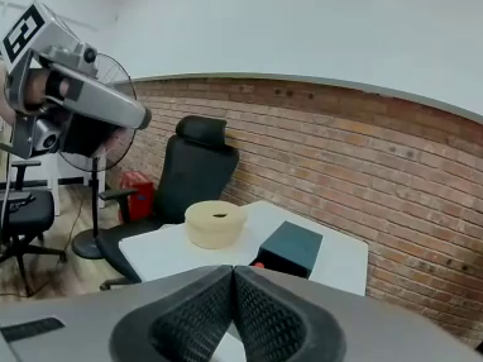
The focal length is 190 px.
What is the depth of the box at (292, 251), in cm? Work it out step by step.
True span ~ 15.2 cm
Edge pixels: (265, 241), (315, 260)
Apparent span = sqrt((315 - 265)**2 + (260 - 241)**2) = 53 px
Distance from the camera = focal length * true span / apparent span = 190 * 15.2 / 53 = 54.5 cm
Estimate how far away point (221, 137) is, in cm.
109.0
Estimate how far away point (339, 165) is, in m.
0.89
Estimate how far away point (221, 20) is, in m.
1.09
